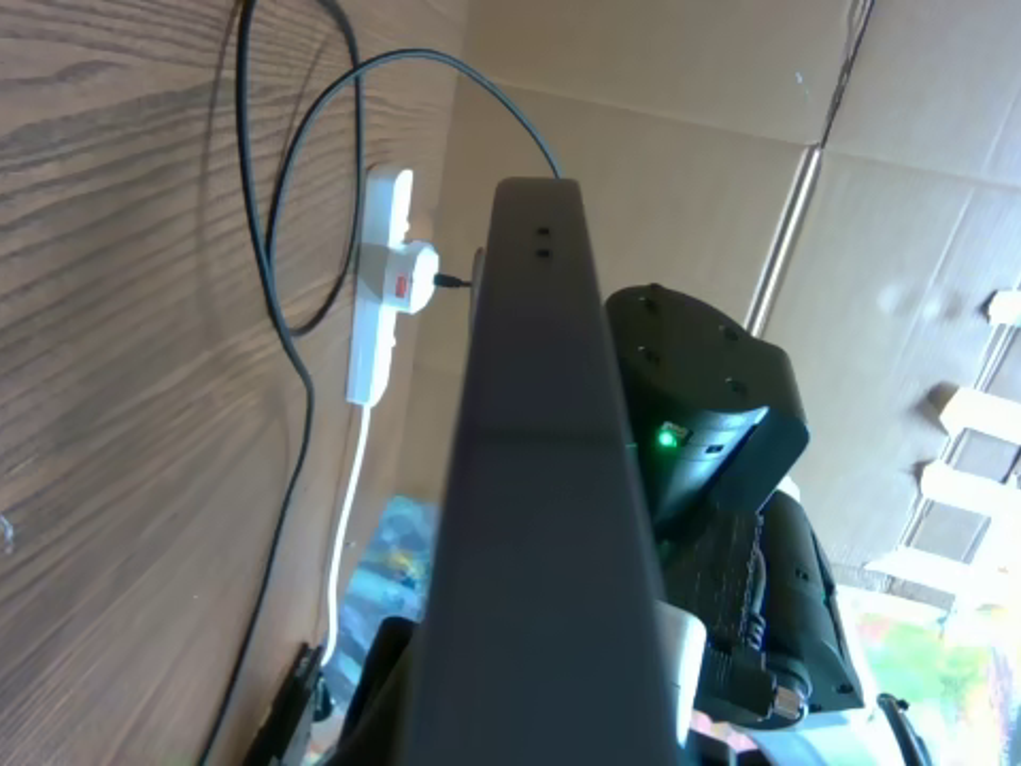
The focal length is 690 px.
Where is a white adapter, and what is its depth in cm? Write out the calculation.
Position in the image: (398, 264)
Edges: (357, 285), (432, 291)
Apparent size = √((432 - 357)² + (291 - 285)²) = 75 px
Actual size ≈ 6.0 cm
Depth = focal length · actual size / apparent size = 690 · 6.0 / 75 = 55.2 cm
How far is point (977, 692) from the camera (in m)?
1.074
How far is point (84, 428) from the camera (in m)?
0.237
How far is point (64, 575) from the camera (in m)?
0.244
